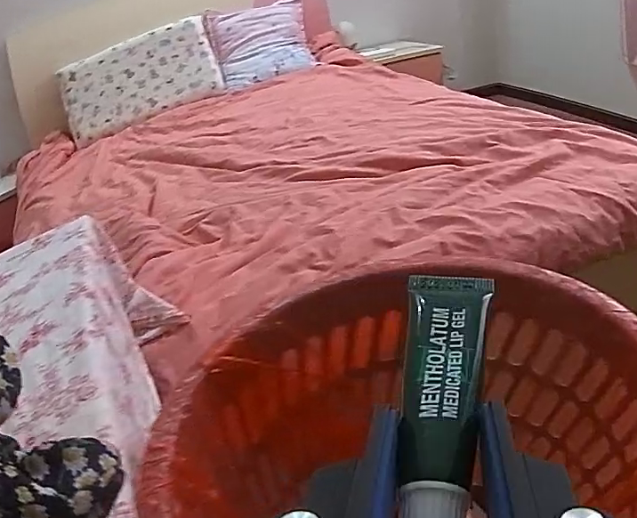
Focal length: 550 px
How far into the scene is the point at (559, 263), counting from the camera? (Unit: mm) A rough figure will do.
833 mm
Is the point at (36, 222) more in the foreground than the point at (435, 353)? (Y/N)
N
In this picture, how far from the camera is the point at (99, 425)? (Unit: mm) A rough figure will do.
277 mm
